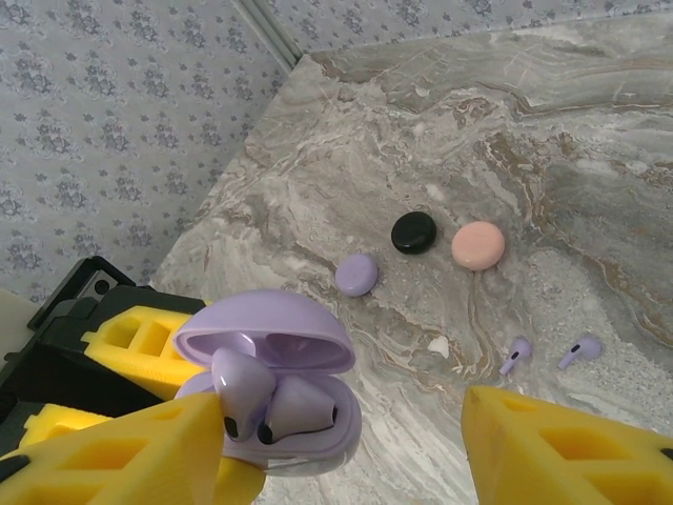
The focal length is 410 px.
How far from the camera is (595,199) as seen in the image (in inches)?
14.30

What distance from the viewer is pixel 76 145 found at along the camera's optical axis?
63.5 cm

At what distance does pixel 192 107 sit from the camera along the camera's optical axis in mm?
750

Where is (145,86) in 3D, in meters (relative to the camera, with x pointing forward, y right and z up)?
(0.685, -0.324, 0.277)

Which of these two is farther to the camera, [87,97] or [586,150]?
[87,97]

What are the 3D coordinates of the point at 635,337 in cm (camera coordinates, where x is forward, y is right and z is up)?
(29.9, 21.9, -6.3)

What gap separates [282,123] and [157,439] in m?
0.706

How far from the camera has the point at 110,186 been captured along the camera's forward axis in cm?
68.5

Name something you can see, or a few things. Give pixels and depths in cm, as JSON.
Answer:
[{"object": "loose lilac earbud", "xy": [515, 355], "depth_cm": 32.8}, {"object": "marble table", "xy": [589, 138], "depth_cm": 39.4}]

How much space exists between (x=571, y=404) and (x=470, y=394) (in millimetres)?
268

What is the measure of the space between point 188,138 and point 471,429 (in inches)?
30.55

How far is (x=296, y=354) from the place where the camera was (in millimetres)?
100

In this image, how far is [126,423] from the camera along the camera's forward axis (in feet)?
0.246

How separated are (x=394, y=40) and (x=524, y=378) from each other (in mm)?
572

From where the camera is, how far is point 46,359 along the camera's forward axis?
149mm

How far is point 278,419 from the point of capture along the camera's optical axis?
0.095 m

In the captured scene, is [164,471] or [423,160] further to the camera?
[423,160]

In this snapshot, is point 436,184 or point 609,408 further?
point 436,184
